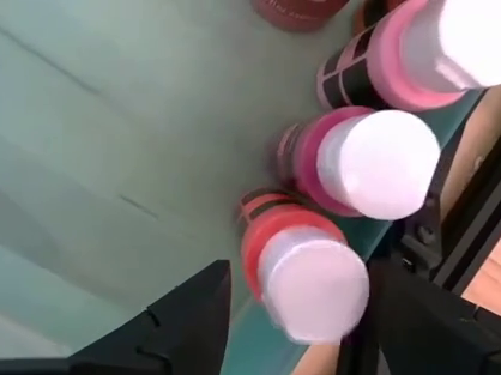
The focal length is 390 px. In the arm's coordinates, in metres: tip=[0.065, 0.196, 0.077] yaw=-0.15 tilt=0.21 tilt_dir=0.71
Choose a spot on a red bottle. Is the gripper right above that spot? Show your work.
Red bottle: pixel (302, 282)
Spot straight below the gripper: (309, 279)
Gap right in the image ≈ -0.005 m
Gap up in the image ≈ 0.005 m
Image right, in the arm's axes = (cos(yaw), sin(yaw)) = (cos(-0.15), sin(-0.15)) = (0.989, -0.149)
Image up, in the arm's axes = (-sin(yaw), cos(yaw)) = (0.149, 0.989)
Move = gap right × image right + gap up × image up = -0.005 × (0.989, -0.149) + 0.005 × (0.149, 0.989) = (-0.004, 0.006) m
Target = tip + move = (0.065, 0.196) + (-0.004, 0.006) = (0.061, 0.202) m
Length of the move = √((-0.004)² + 0.006²) = 0.007 m
Lined up (within 0.02 m)? 0.007 < 0.02, so yes
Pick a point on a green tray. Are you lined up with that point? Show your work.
Green tray: pixel (35, 180)
Spot straight below the gripper: (309, 279)
Gap right in the image ≈ -0.106 m
Gap up in the image ≈ 0.019 m
Image right, in the arm's axes = (cos(yaw), sin(yaw)) = (cos(-0.15), sin(-0.15)) = (0.989, -0.149)
Image up, in the arm's axes = (-sin(yaw), cos(yaw)) = (0.149, 0.989)
Move = gap right × image right + gap up × image up = -0.106 × (0.989, -0.149) + 0.019 × (0.149, 0.989) = (-0.102, 0.035) m
Target = tip + move = (0.065, 0.196) + (-0.102, 0.035) = (-0.037, 0.231) m
Length of the move = √((-0.102)² + 0.035²) = 0.108 m
Lined up (within 0.02 m)? 0.108 ≥ 0.02, so no
